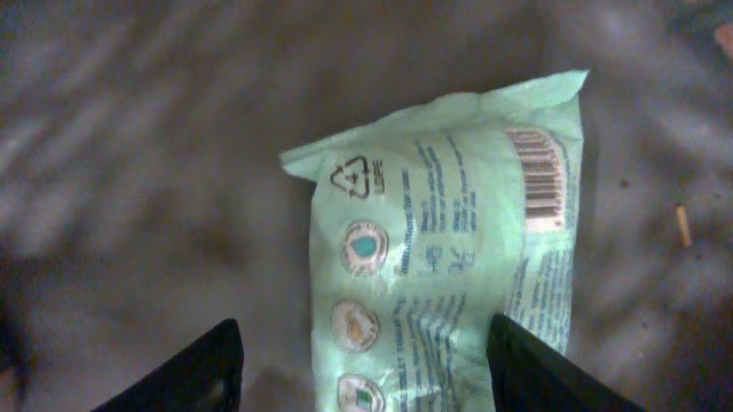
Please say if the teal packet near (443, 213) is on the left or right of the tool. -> right
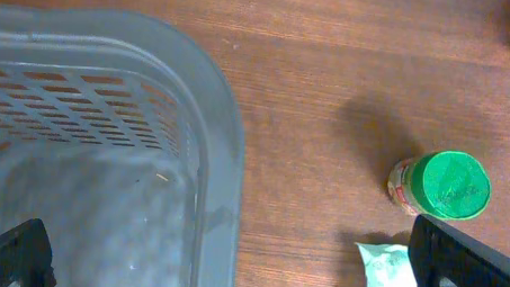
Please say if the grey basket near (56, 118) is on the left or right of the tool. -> left
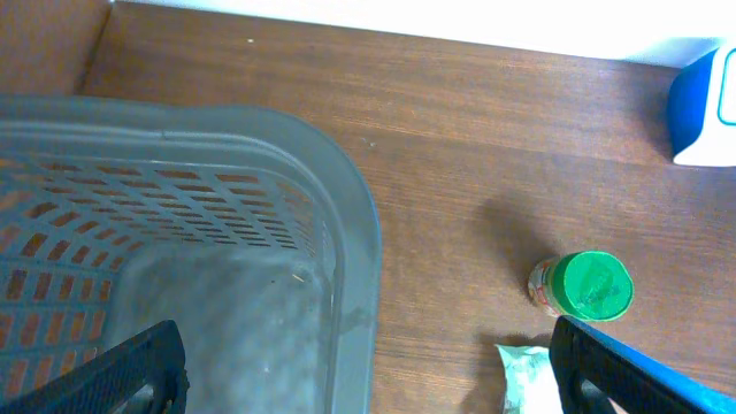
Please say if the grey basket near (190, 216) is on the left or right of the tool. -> left
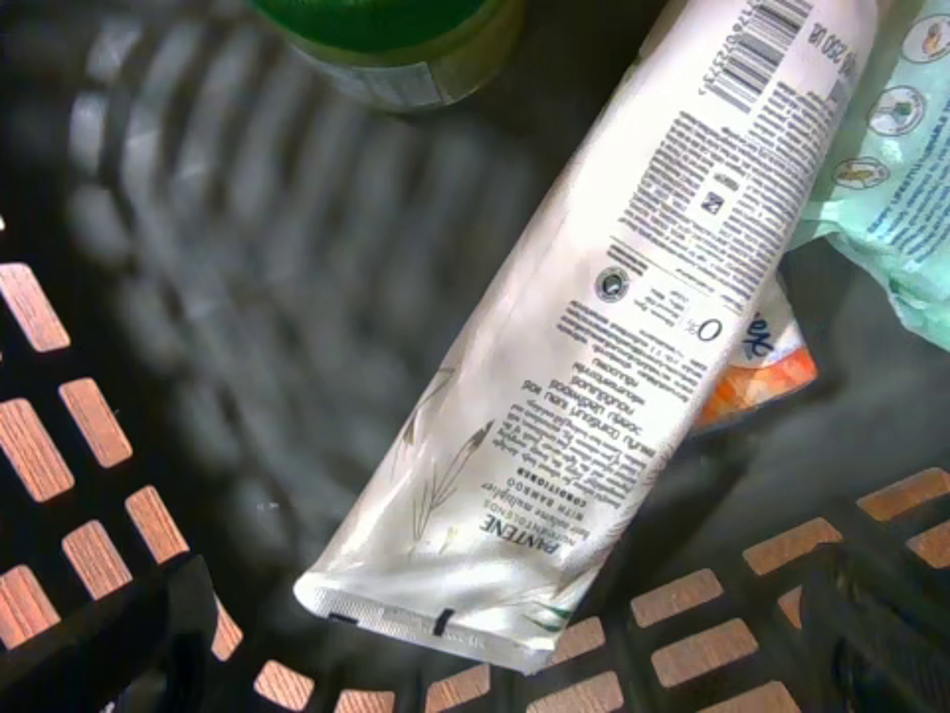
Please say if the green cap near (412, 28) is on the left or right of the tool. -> left
